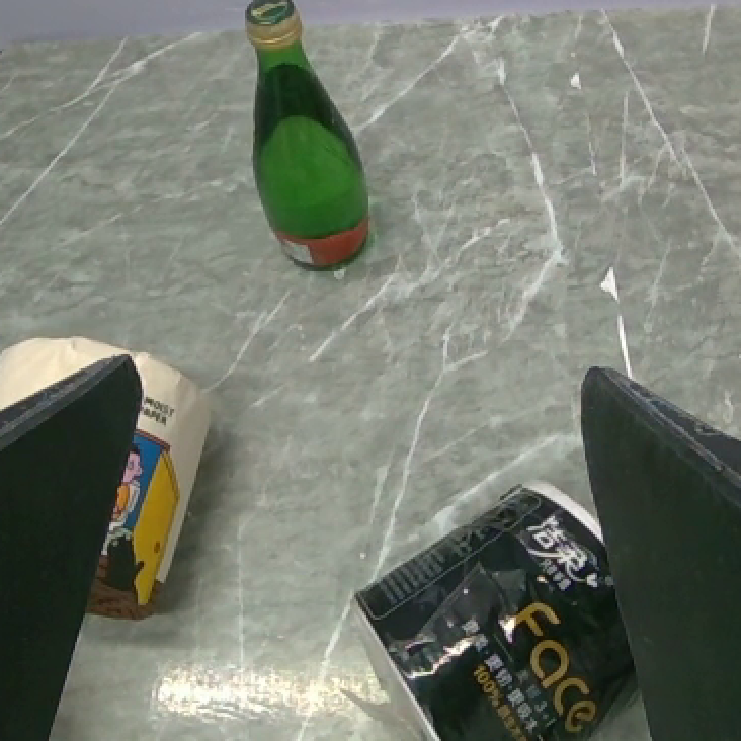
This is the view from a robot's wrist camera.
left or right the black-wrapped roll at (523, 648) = right
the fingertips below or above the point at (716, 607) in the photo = above
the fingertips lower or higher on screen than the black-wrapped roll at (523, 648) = higher
